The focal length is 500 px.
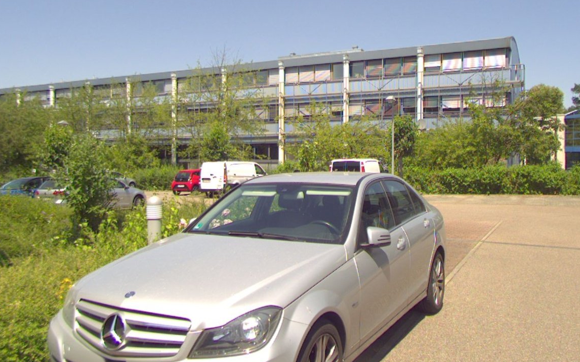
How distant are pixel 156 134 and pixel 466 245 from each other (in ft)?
137

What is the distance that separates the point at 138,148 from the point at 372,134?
18.2 meters

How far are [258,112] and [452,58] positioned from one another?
16.9 m

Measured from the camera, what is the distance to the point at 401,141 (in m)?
24.1

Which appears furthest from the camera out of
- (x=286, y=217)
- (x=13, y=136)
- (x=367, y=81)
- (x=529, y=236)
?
(x=13, y=136)

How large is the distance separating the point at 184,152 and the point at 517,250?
34032 millimetres

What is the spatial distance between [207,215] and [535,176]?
76.8 feet

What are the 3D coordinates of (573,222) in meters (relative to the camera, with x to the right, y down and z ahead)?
(7.56, 1.05, 13.52)

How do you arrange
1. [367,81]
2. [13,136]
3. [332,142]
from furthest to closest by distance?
[13,136] → [367,81] → [332,142]

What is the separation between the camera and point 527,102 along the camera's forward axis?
27.3 m

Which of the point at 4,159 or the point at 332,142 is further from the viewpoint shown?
the point at 4,159

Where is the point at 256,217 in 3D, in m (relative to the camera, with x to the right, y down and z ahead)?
(-0.34, 0.35, 5.10)

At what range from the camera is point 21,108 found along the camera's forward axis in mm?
45829

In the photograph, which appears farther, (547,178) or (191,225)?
(547,178)

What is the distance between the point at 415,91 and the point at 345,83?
5.53 metres

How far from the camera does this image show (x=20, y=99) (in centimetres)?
5194

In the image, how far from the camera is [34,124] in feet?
134

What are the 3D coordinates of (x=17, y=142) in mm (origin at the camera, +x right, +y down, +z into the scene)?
(-23714, -3254, 43528)

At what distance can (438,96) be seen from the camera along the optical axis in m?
37.7

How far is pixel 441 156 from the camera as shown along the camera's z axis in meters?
26.8

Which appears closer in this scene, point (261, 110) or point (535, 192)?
point (535, 192)

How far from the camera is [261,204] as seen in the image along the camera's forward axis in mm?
4989

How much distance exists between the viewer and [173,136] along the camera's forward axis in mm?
45846
